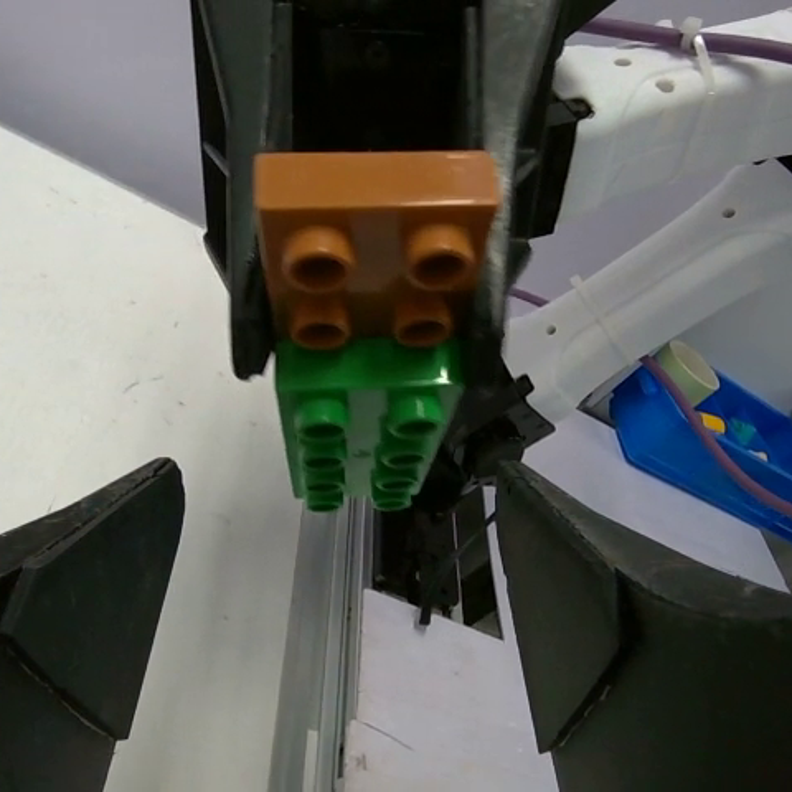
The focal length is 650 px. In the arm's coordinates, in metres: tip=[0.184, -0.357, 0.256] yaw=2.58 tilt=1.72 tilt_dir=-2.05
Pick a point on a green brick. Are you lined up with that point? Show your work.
Green brick: pixel (372, 413)
Spot straight below the gripper: (324, 488)
Offset right in the picture ~ -0.010 m (measured in the arm's xy plane; from this camera angle, the point appears right of the landing spot)
Offset up in the picture ~ -0.016 m (measured in the arm's xy plane; from this camera angle, the point appears above the landing spot)
Picture right, in the arm's axes = (cos(yaw), sin(yaw)) = (cos(2.58), sin(2.58)) = (-0.846, 0.533)
Picture up, in the arm's axes = (-sin(yaw), cos(yaw)) = (-0.533, -0.846)
Move = offset right * picture right + offset up * picture up = -0.010 * (-0.846, 0.533) + (-0.016) * (-0.533, -0.846) = (0.017, 0.008) m
New position = tip + move = (0.184, -0.357) + (0.017, 0.008) = (0.201, -0.349) m
Length of the move = sqrt(0.017**2 + 0.008**2) = 0.019 m
Lined up (within 0.02 m)? 0.019 < 0.02, so yes
